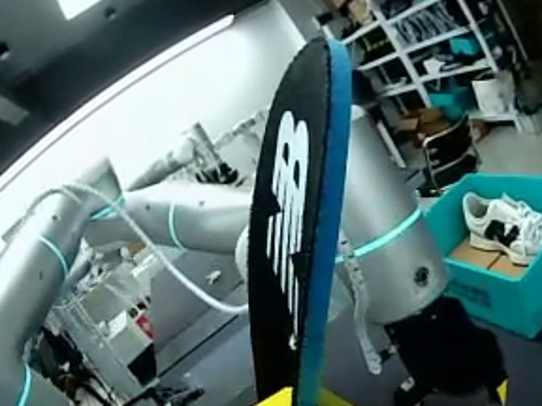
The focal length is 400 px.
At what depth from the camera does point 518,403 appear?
452mm

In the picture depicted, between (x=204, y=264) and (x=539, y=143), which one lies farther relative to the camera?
(x=539, y=143)

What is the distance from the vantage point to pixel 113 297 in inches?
164.52

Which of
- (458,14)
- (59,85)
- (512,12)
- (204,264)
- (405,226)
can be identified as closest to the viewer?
(405,226)

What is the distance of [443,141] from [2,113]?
430.5 cm

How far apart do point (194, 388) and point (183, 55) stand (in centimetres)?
430.5

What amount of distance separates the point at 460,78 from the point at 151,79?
3.489 meters

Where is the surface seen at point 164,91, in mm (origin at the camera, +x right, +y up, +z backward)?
(-1294, 1368, -4554)

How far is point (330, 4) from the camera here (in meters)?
4.947

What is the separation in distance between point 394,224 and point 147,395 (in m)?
1.943

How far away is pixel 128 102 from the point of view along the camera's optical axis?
4458 mm

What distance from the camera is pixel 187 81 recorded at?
4.617m

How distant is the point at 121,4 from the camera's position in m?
4.182

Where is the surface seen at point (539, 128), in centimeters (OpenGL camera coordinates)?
(225.4, 70.1, -277.7)

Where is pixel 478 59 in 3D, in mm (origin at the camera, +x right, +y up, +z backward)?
(1850, 1370, -3091)

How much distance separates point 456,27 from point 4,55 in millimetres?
4280

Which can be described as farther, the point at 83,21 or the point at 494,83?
the point at 83,21

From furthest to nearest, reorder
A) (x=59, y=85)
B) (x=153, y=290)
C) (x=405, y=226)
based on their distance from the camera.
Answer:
(x=59, y=85), (x=153, y=290), (x=405, y=226)

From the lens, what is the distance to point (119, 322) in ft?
8.925

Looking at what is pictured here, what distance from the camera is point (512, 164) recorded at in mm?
2658

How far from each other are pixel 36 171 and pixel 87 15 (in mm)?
1922

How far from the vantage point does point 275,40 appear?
4.875m

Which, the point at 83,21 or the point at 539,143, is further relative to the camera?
the point at 83,21
